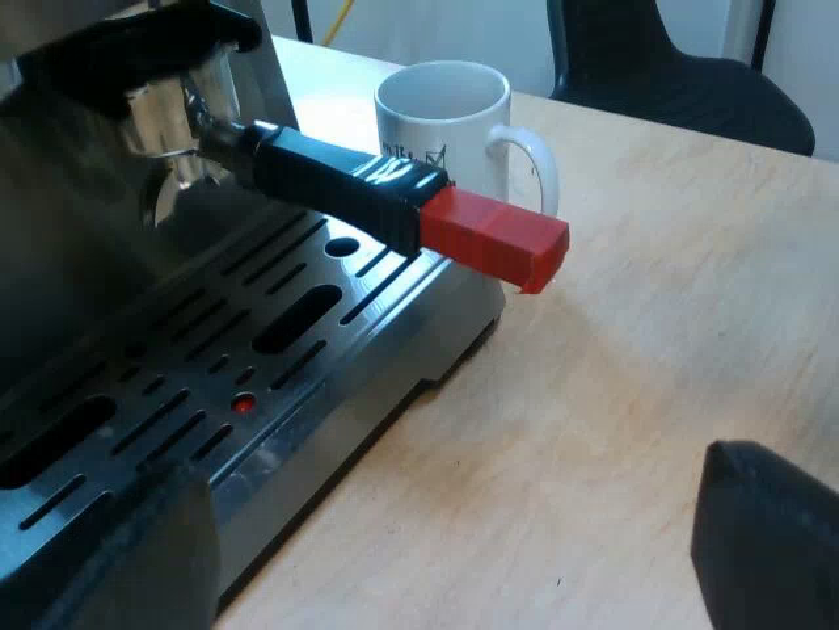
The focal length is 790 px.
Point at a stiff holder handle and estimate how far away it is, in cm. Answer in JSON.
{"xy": [348, 187], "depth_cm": 27.4}
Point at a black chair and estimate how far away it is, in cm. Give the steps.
Position in the image: (669, 72)
Edge pixels: (551, 38), (780, 89)
Apparent span = sqrt((780 - 551)^2 + (89 - 38)^2) = 235 px
Actual span: about 29.8 cm
Depth = focal length * actual span / apparent span = 790 * 29.8 / 235 = 100.2 cm
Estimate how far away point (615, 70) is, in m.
1.026
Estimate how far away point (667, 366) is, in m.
0.423
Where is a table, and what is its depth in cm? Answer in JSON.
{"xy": [682, 341], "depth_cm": 43.7}
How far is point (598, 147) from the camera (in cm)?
59.9
